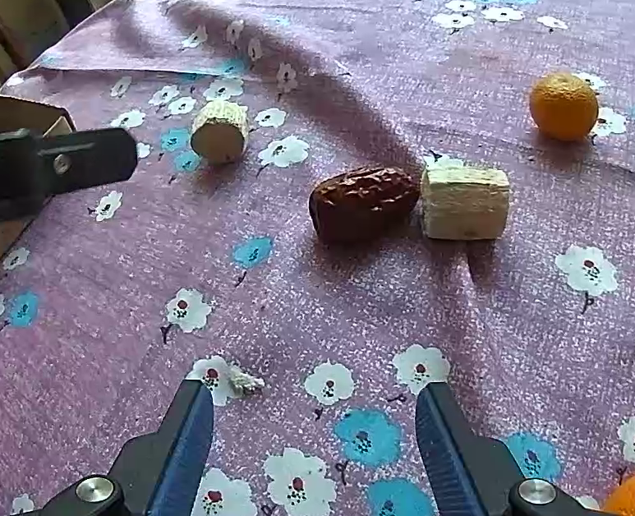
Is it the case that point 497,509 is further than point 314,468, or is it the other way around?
point 314,468

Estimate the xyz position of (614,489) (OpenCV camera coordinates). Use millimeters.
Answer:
(95, 73, 128)

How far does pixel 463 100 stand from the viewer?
9.72 inches

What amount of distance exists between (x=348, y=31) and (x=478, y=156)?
0.151 metres

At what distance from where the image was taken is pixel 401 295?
0.188 meters

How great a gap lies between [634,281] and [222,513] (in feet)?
0.570

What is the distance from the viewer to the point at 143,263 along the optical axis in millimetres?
231

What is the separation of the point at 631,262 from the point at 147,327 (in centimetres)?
20.2

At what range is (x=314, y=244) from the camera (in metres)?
0.212

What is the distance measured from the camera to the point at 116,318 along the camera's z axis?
0.703ft

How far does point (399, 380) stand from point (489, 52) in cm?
20.4

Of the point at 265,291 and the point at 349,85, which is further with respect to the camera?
the point at 349,85

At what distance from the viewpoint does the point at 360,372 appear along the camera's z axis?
0.575ft

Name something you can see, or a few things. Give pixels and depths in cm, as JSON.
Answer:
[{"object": "red date", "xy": [365, 205], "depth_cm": 19.6}, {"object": "floral tablecloth", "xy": [484, 352], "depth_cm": 16.0}, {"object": "pale cut chunk", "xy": [465, 202], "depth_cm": 18.1}]

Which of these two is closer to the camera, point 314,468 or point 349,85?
point 314,468

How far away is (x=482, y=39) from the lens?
0.277m

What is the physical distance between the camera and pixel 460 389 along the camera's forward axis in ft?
0.509

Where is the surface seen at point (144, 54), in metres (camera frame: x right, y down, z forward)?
(-0.140, -0.165, 0.369)
